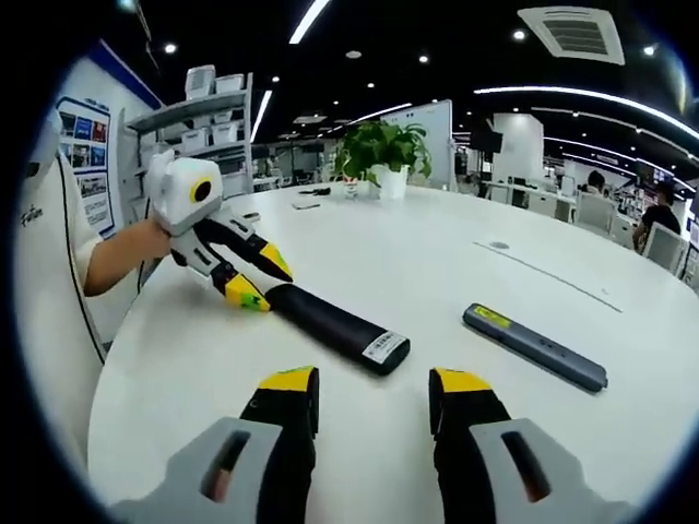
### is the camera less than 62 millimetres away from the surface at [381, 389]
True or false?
False.

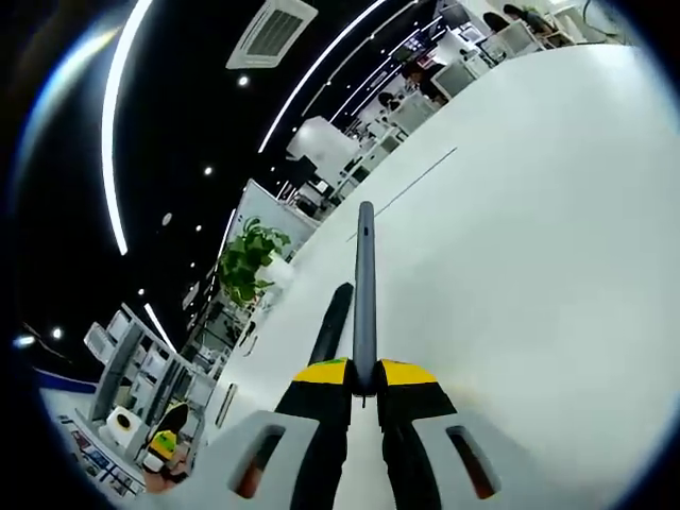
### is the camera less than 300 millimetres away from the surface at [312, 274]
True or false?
False.

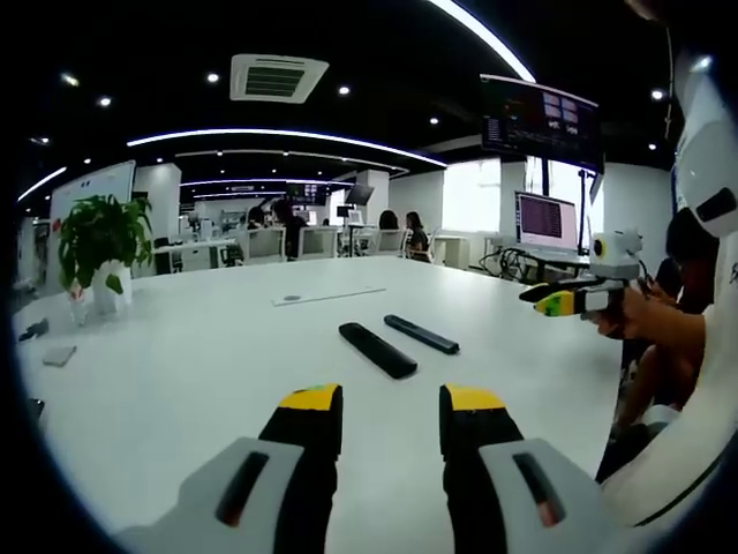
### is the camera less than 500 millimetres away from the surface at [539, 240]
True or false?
False.

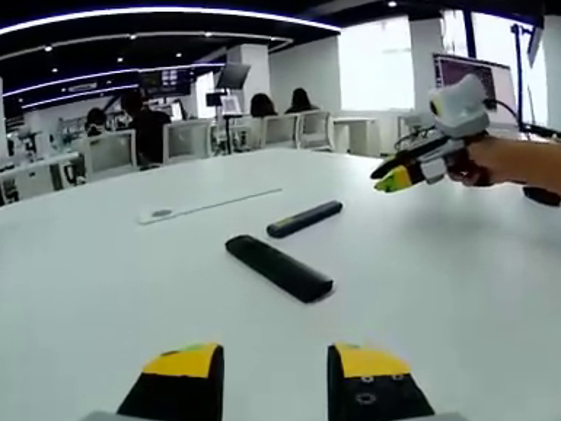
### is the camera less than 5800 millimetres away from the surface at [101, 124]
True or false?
True.

